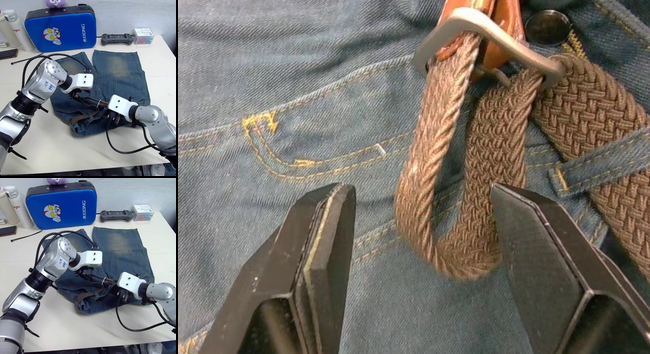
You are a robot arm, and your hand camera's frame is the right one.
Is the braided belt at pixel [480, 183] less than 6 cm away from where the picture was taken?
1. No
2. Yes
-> 1.
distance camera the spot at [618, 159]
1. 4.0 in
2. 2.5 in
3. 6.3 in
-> 1.
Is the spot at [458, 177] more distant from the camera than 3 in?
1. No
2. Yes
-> 2.
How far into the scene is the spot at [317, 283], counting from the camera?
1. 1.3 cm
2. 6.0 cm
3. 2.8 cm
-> 2.
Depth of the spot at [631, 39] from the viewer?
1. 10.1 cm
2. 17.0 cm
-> 1.
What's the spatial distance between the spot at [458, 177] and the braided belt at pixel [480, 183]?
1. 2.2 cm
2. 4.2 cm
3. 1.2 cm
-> 1.
